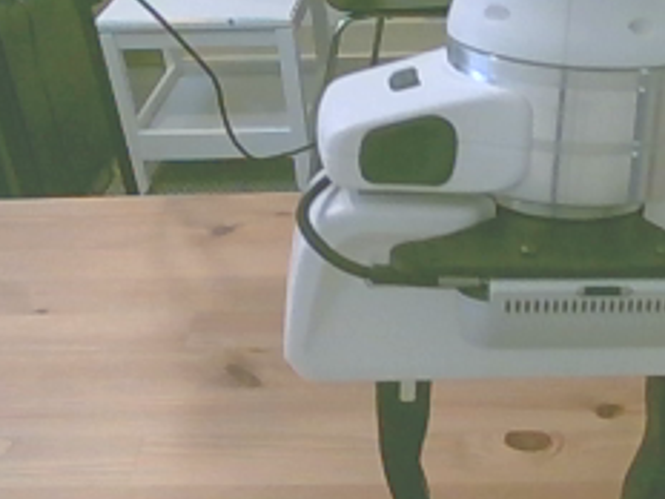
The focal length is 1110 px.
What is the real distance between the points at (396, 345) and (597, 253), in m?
0.08
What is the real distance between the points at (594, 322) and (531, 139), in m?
0.09
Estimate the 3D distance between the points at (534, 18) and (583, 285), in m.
0.11
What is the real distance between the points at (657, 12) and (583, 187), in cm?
6.0
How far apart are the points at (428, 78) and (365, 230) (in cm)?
5.7
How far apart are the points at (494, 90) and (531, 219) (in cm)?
5.0
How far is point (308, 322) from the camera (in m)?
0.40
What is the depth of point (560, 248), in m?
0.40
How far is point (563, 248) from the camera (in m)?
0.40
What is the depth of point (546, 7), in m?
0.34
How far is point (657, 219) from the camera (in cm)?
39.9
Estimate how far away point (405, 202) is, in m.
0.38
